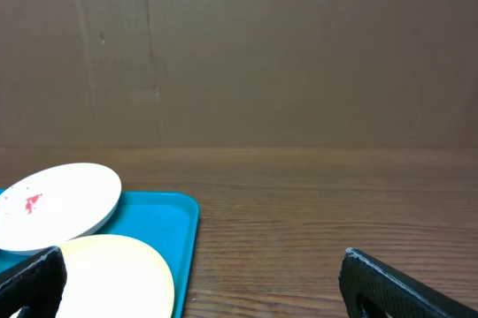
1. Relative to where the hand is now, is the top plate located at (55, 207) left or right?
left
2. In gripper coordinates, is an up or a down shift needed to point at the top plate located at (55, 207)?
down
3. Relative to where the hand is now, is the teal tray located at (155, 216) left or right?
left
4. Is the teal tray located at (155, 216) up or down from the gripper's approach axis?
down
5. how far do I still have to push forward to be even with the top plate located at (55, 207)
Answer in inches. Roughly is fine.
11 inches
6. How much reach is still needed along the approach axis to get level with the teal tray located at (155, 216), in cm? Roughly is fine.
27 centimeters
